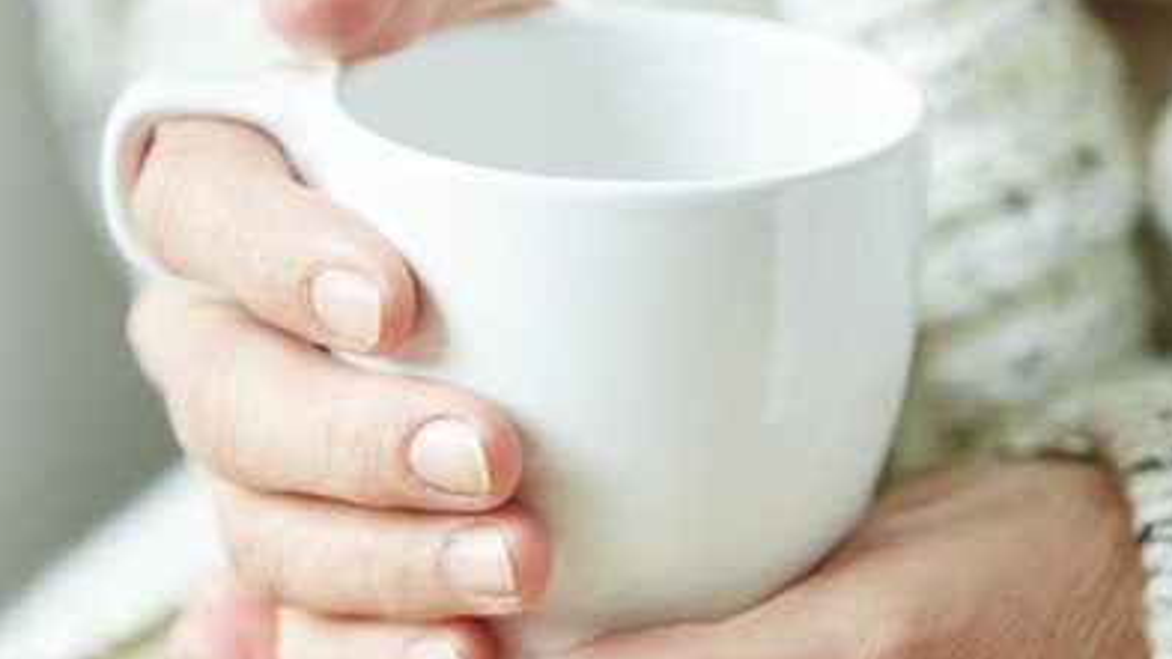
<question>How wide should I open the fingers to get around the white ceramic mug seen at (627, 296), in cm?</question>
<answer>9.2</answer>
